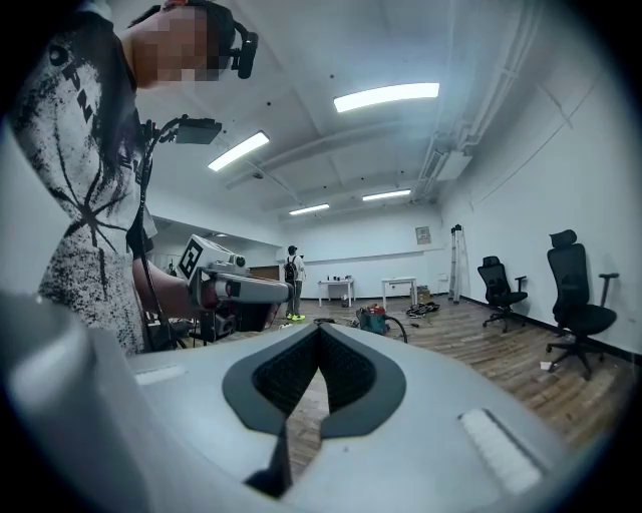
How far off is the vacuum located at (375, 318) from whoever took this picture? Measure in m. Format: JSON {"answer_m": 2.22}
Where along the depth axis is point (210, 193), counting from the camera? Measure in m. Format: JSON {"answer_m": 3.13}
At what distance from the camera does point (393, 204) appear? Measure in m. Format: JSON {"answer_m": 4.72}
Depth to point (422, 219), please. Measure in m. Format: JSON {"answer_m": 4.38}
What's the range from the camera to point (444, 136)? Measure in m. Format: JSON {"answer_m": 1.88}
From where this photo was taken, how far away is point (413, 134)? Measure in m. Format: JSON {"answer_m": 2.08}
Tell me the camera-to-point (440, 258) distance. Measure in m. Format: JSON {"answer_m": 4.10}
